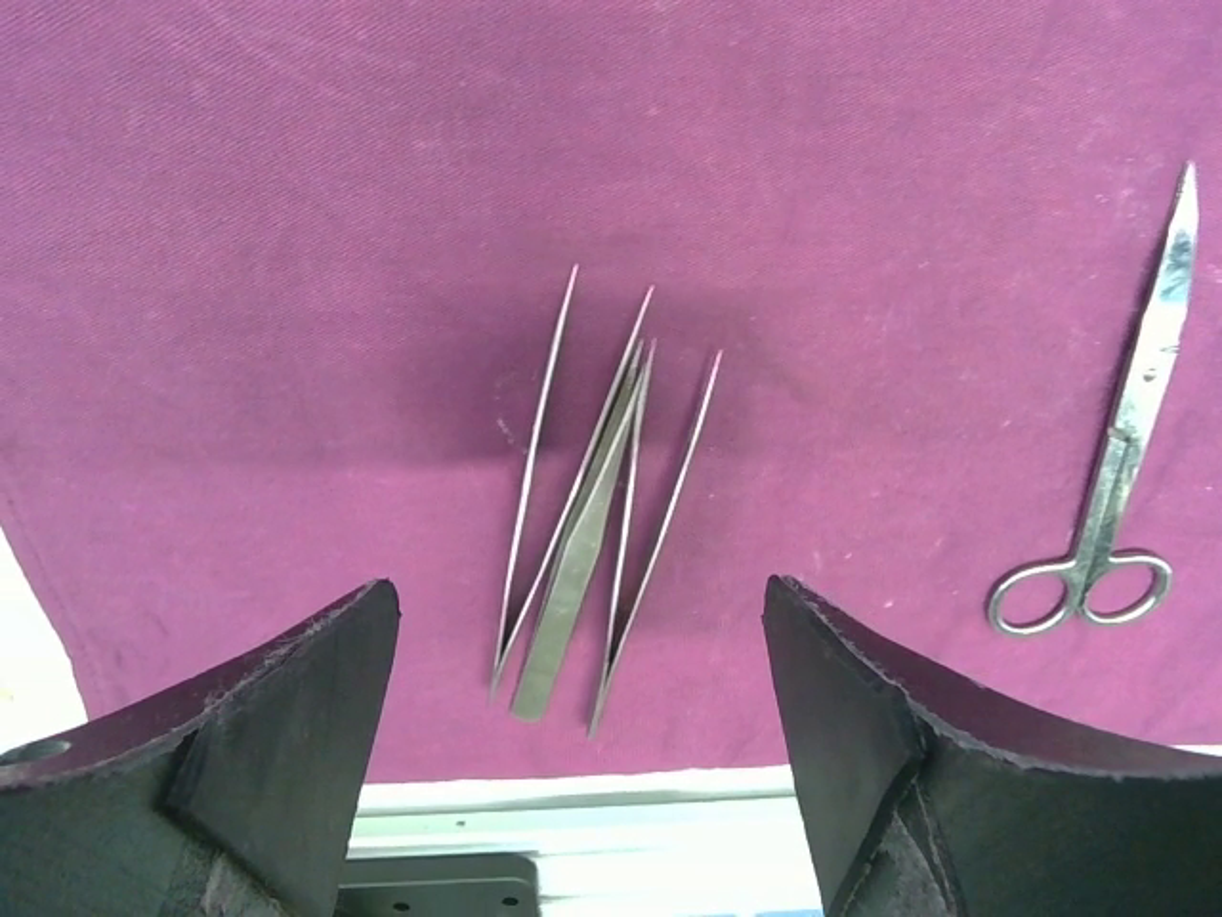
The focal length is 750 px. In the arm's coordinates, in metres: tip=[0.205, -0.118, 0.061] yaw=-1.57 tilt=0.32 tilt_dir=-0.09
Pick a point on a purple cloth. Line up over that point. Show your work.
Purple cloth: at (298, 224)
Spot straight below the gripper: (583, 468)
Offset right in the image ≈ -0.059 m
Offset up in the image ≈ 0.060 m
Image right, in the arm's axes = (cos(yaw), sin(yaw)) = (cos(-1.57), sin(-1.57)) = (0.001, -1.000)
Image up, in the arm's axes = (-sin(yaw), cos(yaw)) = (1.000, 0.001)
Move = offset right * image right + offset up * image up = -0.059 * (0.001, -1.000) + 0.060 * (1.000, 0.001) = (0.060, 0.059) m
Goal = tip + move = (0.205, -0.118) + (0.060, 0.059) = (0.265, -0.059) m
Length of the move = sqrt(0.060^2 + 0.059^2) = 0.084 m
Lined up to begin with (within 0.02 m)? 0.084 >= 0.02, so no
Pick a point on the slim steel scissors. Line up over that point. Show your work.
Slim steel scissors: at (1093, 558)
Spot straight below the gripper: (583, 468)
Offset right in the image ≈ 0.146 m
Offset up in the image ≈ -0.034 m
Image right, in the arm's axes = (cos(yaw), sin(yaw)) = (cos(-1.57), sin(-1.57)) = (0.001, -1.000)
Image up, in the arm's axes = (-sin(yaw), cos(yaw)) = (1.000, 0.001)
Move = offset right * image right + offset up * image up = 0.146 * (0.001, -1.000) + (-0.034) * (1.000, 0.001) = (-0.034, -0.146) m
Goal = tip + move = (0.205, -0.118) + (-0.034, -0.146) = (0.171, -0.264) m
Length of the move = sqrt((-0.034)^2 + (-0.146)^2) = 0.150 m
Lined up to begin with (within 0.02 m)? 0.150 >= 0.02, so no
